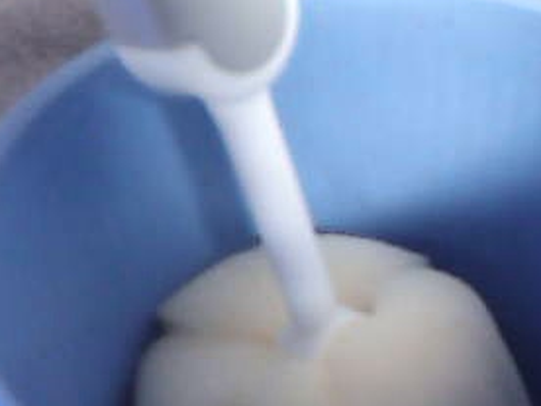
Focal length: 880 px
real distance the point at column 455, row 114 to the point at column 24, row 316 - 2.3in
the point at column 330, row 269 observed depth - 4.5in
the point at column 455, row 114 depth value - 4.6in
the point at column 24, row 316 distance from lens - 3.6in
the point at column 22, row 161 range from camera - 3.6in
the point at column 500, row 110 range from camera - 4.4in
the point at column 110, row 142 depth from viewpoint - 4.1in
real distance the point at column 500, row 110 to the point at column 330, row 269 - 1.2in
